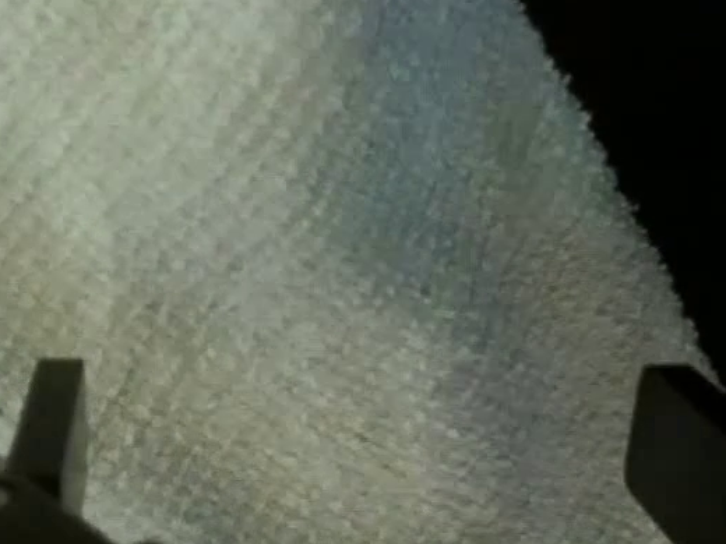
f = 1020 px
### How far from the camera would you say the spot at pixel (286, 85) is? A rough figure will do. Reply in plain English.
The spot at pixel (286, 85) appears at a camera distance of 18 cm.

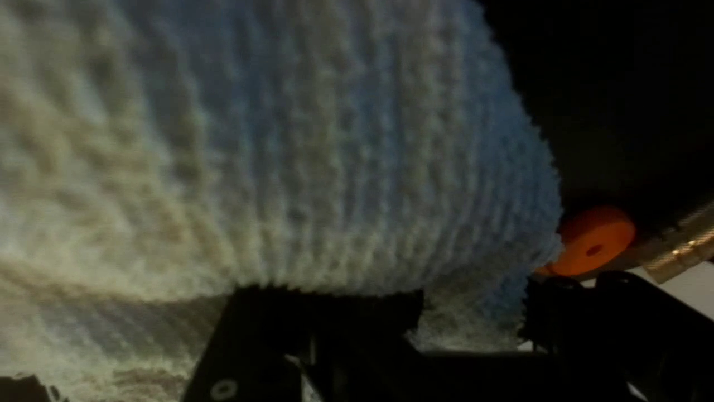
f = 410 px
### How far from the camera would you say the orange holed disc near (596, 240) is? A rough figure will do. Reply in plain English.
The orange holed disc near (596, 240) appears at a camera distance of 18 cm.

